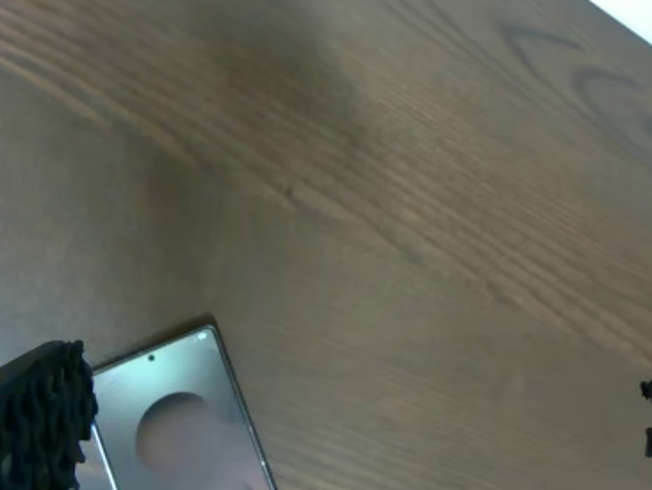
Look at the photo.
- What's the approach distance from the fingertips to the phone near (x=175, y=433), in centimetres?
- roughly 16.4 cm
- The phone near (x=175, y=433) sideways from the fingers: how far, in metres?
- left 0.122 m
